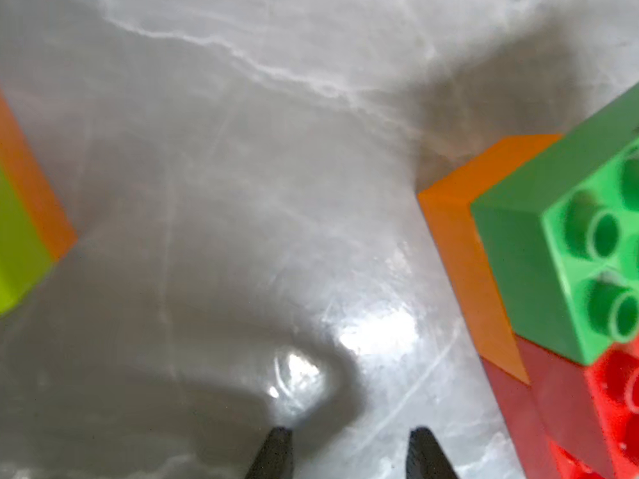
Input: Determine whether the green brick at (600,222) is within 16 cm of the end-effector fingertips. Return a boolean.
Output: true
